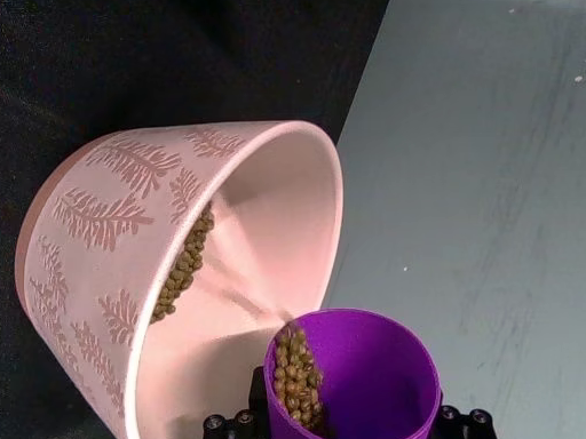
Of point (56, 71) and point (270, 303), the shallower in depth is point (56, 71).
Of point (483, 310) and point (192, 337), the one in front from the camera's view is point (192, 337).
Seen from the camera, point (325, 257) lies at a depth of 221 millimetres.
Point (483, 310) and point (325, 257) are 450 millimetres apart.
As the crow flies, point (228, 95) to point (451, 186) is 469 millimetres.
